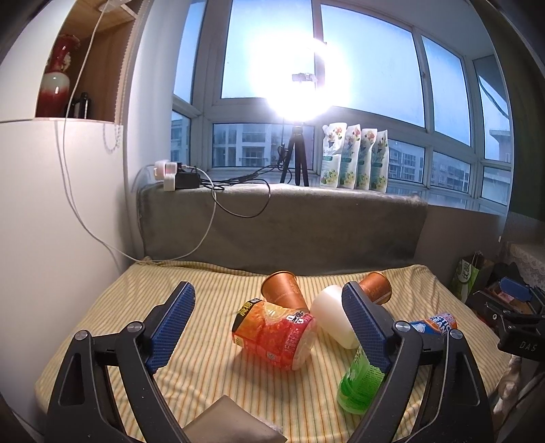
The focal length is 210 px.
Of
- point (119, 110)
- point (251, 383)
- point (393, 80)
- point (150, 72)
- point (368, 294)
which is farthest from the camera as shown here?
point (393, 80)

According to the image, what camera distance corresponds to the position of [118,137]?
416 mm

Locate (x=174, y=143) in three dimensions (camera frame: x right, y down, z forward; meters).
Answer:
(-0.506, -0.448, 0.974)

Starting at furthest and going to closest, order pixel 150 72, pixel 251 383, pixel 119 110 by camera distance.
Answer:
1. pixel 150 72
2. pixel 119 110
3. pixel 251 383

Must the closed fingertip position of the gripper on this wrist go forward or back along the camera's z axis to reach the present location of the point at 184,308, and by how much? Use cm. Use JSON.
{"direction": "back", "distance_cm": 3.6}

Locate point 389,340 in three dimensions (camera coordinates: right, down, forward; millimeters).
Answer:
(47, 44, 63)

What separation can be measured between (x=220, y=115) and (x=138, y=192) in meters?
0.836

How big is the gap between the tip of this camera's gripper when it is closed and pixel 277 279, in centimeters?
23.3

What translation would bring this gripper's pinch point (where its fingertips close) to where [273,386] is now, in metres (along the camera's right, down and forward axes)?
(0.006, 0.169, 0.081)

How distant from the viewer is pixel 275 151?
121.8 cm

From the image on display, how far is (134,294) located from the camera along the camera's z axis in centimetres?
36.0

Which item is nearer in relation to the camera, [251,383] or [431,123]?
[251,383]

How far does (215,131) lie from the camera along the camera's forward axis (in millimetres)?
1162

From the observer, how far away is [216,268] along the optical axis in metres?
0.505

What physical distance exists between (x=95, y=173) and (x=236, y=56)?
1152 mm

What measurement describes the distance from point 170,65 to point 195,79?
0.463m

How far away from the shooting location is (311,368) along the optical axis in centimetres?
23.8

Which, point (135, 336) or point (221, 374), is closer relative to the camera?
point (135, 336)

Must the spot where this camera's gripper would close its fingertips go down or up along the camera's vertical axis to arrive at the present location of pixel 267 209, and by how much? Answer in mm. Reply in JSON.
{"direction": "up", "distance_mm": 78}

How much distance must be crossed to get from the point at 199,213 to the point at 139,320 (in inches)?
11.36

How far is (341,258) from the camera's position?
1.755ft

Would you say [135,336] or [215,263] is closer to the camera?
[135,336]

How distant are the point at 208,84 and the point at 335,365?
1.373 m

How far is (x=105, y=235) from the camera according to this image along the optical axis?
1.337ft

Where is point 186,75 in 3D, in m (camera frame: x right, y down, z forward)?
(-0.464, -0.856, 0.881)

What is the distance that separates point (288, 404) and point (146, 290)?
0.355m

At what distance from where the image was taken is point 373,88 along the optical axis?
3.456 feet
